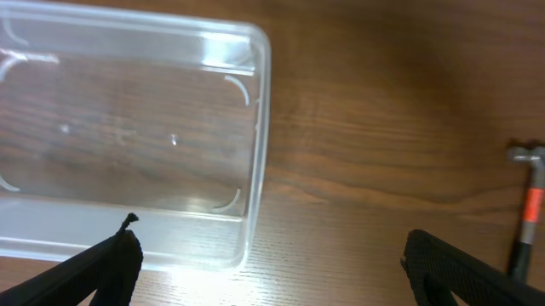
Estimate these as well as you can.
If the container near <134, 86> were knocked straight sideways toward the closer of the photo's left and right edges, which edge would it head for, left or right?
Answer: left
In a 1x2 grid whose cells are indexed by decreasing x, which cell contains the hammer near <521, 154>, column 0 or column 1?
Answer: column 0
